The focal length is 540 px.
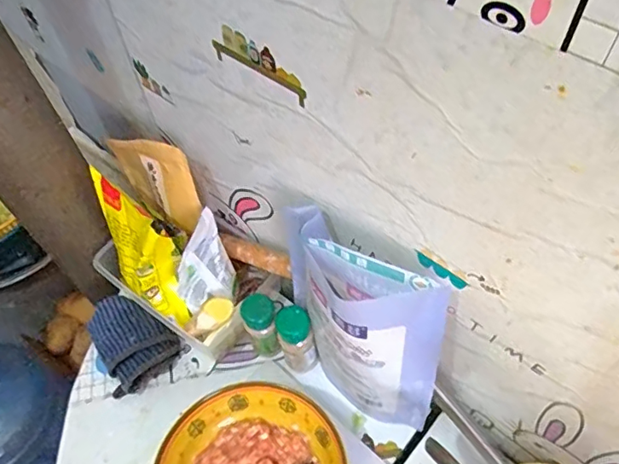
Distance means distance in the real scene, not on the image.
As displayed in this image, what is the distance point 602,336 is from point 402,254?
0.16 meters

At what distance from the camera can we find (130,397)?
647 millimetres

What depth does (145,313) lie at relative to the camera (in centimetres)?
67.4

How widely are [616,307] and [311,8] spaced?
0.25 m

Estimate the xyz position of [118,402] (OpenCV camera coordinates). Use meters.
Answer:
(-0.228, 0.202, 0.648)

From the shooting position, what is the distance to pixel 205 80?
1.606 feet

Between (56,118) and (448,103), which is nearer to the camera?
(448,103)

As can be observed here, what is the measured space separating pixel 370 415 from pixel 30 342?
86.5 centimetres

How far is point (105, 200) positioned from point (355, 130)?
13.96 inches

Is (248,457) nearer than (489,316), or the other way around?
(489,316)

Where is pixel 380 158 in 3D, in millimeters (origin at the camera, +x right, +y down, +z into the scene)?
(51, -52, 387)

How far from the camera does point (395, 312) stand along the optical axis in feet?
1.39

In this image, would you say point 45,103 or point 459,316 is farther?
point 45,103

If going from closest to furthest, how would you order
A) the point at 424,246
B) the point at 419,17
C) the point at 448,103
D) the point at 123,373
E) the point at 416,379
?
the point at 419,17, the point at 448,103, the point at 424,246, the point at 416,379, the point at 123,373

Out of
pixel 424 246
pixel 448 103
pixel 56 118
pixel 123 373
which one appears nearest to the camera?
pixel 448 103

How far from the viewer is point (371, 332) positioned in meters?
0.44

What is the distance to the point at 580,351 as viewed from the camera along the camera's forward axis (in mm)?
378

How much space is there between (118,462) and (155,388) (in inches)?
3.47

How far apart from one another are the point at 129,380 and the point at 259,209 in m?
0.26

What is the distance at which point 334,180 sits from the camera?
457 millimetres

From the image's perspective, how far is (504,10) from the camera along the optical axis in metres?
0.24

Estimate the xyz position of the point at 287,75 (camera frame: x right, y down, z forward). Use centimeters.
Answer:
(-1.6, -11.4, 39.6)

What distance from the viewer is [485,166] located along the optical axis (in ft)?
1.06
